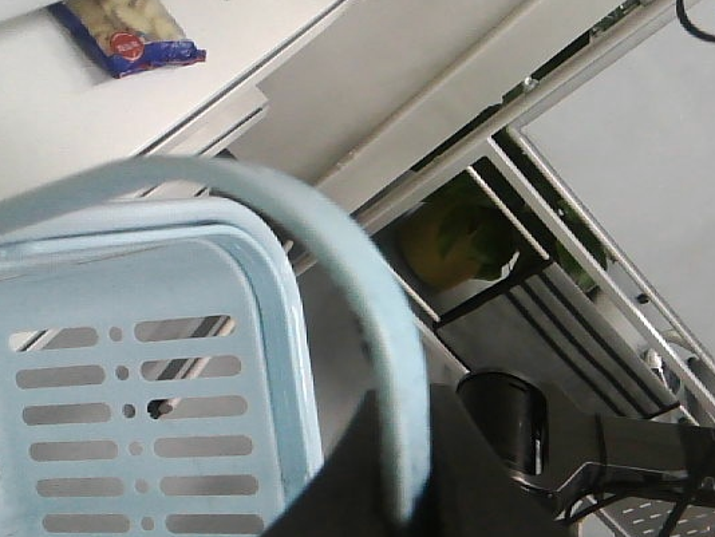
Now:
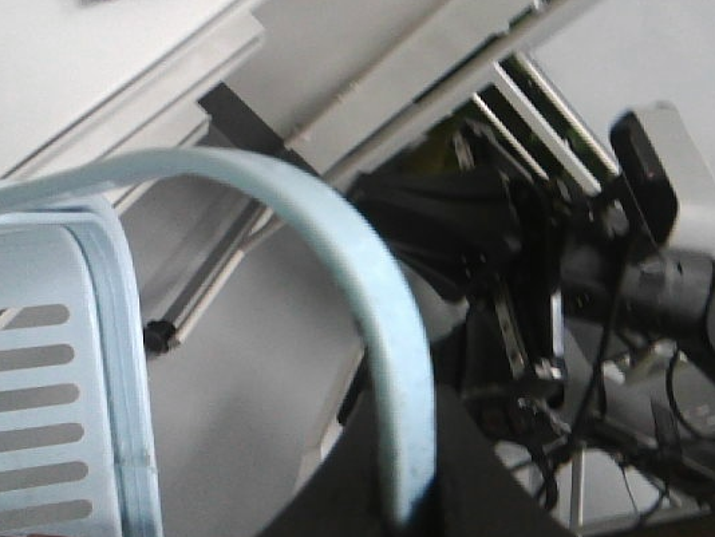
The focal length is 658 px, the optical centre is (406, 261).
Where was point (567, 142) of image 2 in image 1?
[559, 212]
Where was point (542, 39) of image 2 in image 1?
[535, 115]
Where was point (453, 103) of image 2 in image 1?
[450, 173]
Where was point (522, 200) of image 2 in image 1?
moved
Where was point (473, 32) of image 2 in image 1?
[470, 105]
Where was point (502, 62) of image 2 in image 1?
[496, 136]
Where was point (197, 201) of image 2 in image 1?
hidden
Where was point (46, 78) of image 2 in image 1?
[59, 151]
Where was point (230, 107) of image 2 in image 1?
hidden
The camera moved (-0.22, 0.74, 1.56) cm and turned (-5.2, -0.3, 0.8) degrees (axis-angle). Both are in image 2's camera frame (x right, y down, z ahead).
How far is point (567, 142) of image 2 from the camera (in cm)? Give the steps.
Same point in image 1: (559, 212)
Lens distortion: small
Corrected for the turn = (559, 212) rotated by (5.2, 0.3, -0.8) degrees = (563, 149)
Shift in y = 149 - 142 = 7 px, too small to triangulate
Depth by eye ≈ 106.5 cm
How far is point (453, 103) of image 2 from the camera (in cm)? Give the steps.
Same point in image 1: (450, 173)
Lens distortion: small
Corrected for the turn = (450, 173) rotated by (5.2, 0.3, -0.8) degrees = (453, 111)
Shift in y = 111 - 103 = 8 px, too small to triangulate
Depth by eye ≈ 107.2 cm
